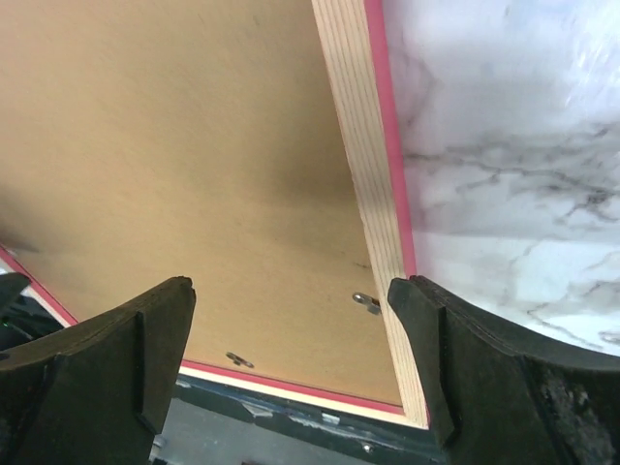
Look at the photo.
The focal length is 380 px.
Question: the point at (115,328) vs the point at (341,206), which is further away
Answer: The point at (341,206).

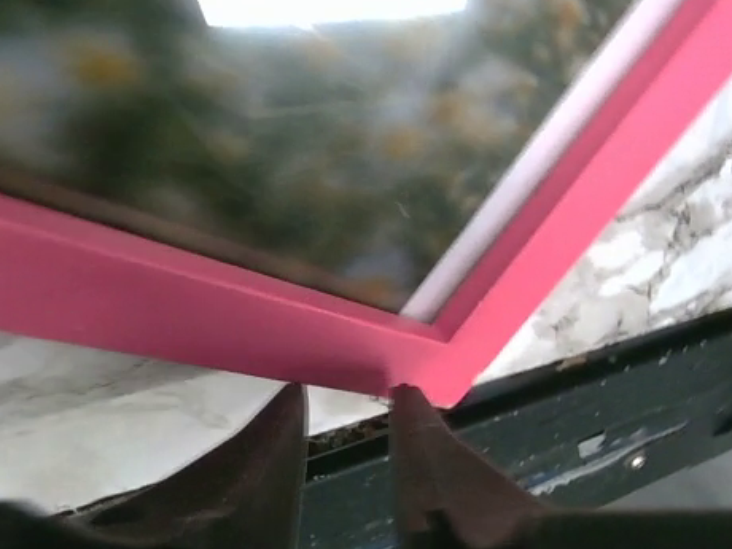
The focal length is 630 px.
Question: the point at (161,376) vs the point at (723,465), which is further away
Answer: The point at (723,465).

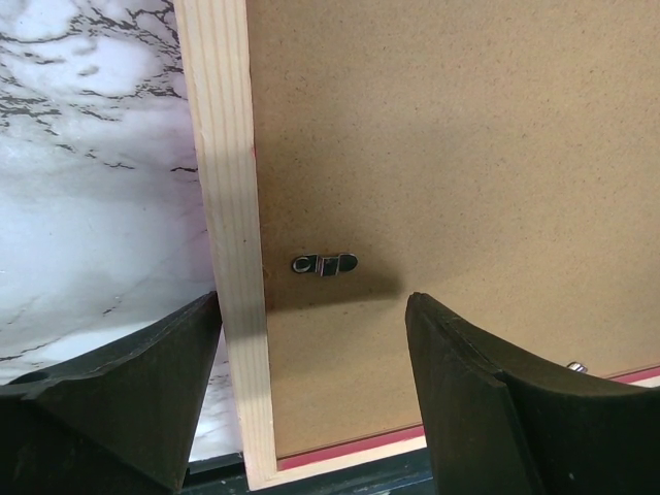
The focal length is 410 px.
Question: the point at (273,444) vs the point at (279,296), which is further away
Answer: The point at (273,444).

